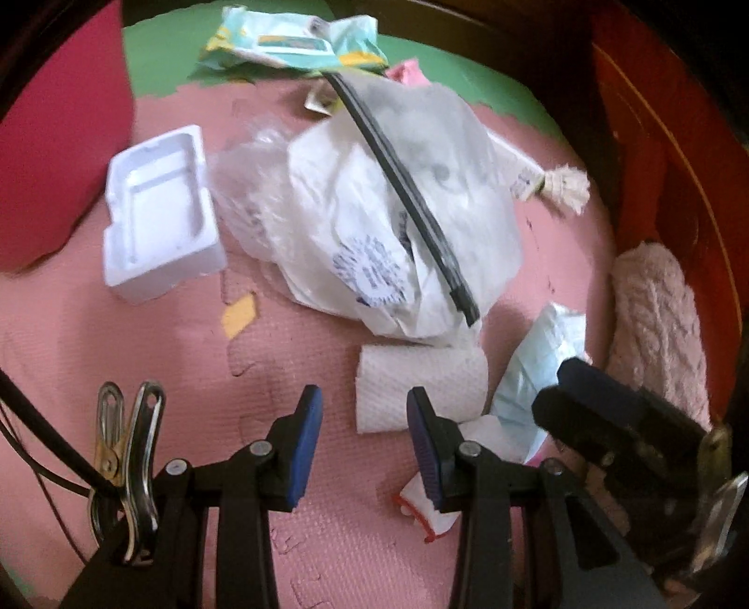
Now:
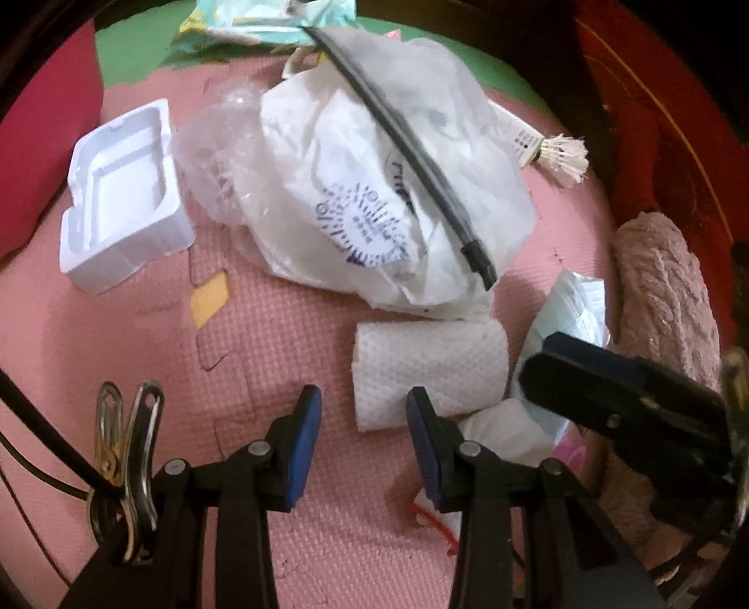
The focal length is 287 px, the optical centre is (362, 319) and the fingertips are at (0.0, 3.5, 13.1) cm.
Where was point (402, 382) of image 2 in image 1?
[395, 396]
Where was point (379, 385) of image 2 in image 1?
[376, 397]
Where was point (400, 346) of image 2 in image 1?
[395, 366]
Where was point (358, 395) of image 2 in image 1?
[359, 404]
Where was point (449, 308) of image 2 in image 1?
[437, 338]
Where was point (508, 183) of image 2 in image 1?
[499, 229]
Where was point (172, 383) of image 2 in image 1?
[204, 385]
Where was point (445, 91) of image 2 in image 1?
[451, 144]
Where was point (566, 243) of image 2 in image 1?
[561, 273]
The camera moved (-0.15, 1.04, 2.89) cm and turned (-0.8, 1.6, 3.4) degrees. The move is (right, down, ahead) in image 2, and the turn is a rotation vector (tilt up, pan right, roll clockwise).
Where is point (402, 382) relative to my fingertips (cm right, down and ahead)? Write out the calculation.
Same point in image 1: (395, 396)
Lens distortion: small
With the camera's turn undone = (395, 396) rotated by (0.8, -1.6, -3.4) degrees = (391, 390)
Parallax in x = 391 - 402 = -11 px
Pixels from centre = 391 - 362 = 29 px
Depth = (focal length * move right - pixels from centre * move ahead) / parallax = (287 * (-0.15) - 29 * 2.89) / (-11) = (-43.05 - 83.81) / (-11) = -126.86 / (-11) = 11.5 cm
Right of the camera = (x - centre x) * depth / focal length = (402 - 362) * 11.5 / 287 = 1.6 cm
Down from the camera = (y - centre y) * depth / focal length = (382 - 319) * 11.5 / 287 = 2.5 cm
From the fingertips = (right, down, depth) - fingertips = (1.6, 2.5, 11.5) - (0.0, 3.5, 13.1) = (1.6, -1.0, -1.6) cm
Is that point where the fingertips would close? maybe
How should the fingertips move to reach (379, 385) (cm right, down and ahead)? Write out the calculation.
Same point in image 1: (376, 397)
Lens distortion: small
With the camera's turn undone = (376, 397) rotated by (0.8, -1.6, -3.4) degrees = (372, 392)
Parallax in x = 372 - 379 = -7 px, too small to triangulate
Estimated depth ≈ 12.1 cm
Right of the camera = (x - centre x) * depth / focal length = (379 - 362) * 12.1 / 287 = 0.7 cm
Down from the camera = (y - centre y) * depth / focal length = (385 - 319) * 12.1 / 287 = 2.8 cm
From the fingertips = (right, down, depth) - fingertips = (0.7, 2.8, 12.1) - (0.0, 3.5, 13.1) = (0.7, -0.7, -1.0) cm
Is that point where the fingertips would close? yes
